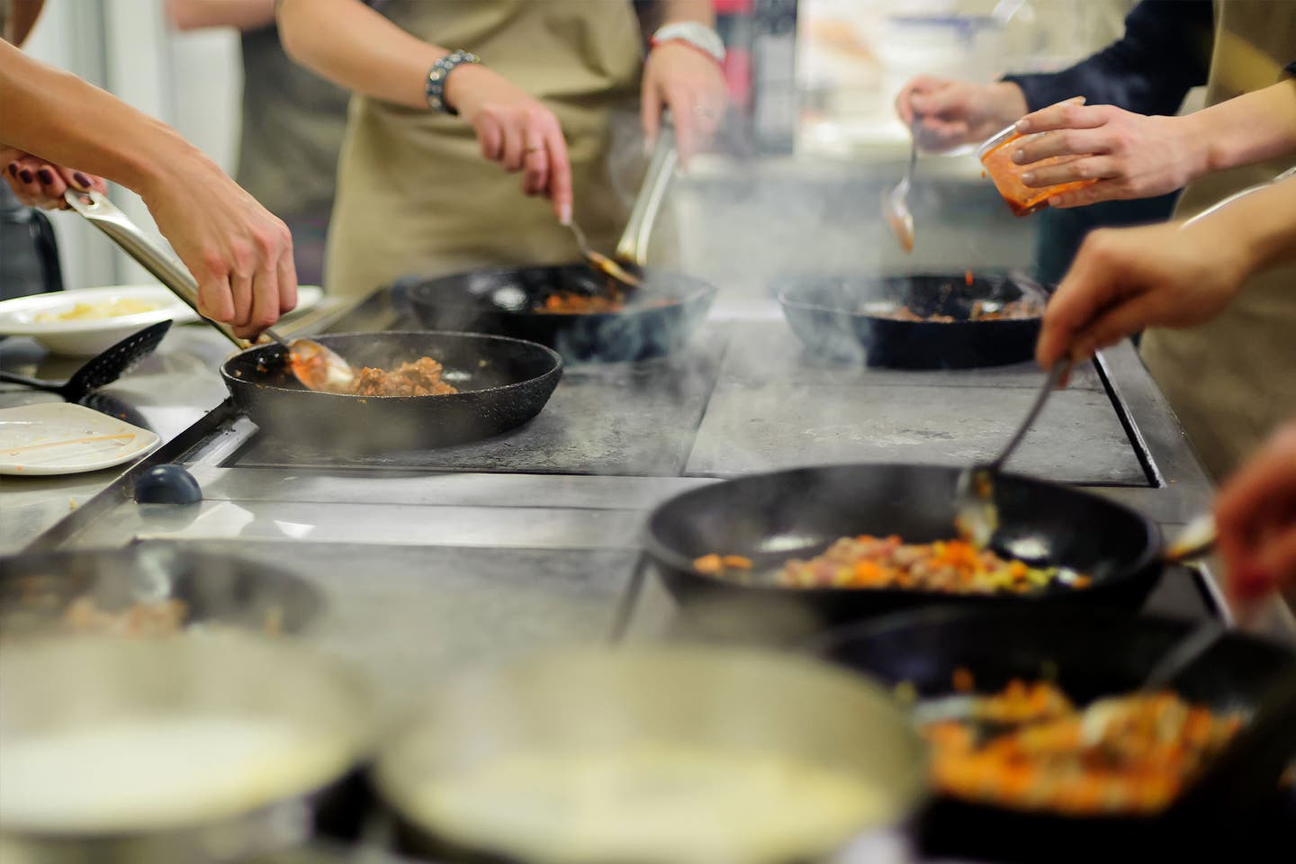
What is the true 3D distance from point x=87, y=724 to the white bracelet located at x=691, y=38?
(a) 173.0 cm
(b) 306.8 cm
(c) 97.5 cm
c
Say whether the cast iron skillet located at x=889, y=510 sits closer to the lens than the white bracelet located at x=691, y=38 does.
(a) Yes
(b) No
a
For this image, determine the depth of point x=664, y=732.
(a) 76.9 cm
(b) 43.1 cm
a
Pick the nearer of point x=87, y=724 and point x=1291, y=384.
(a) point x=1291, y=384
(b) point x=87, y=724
b
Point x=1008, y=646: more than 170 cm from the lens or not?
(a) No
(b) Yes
a
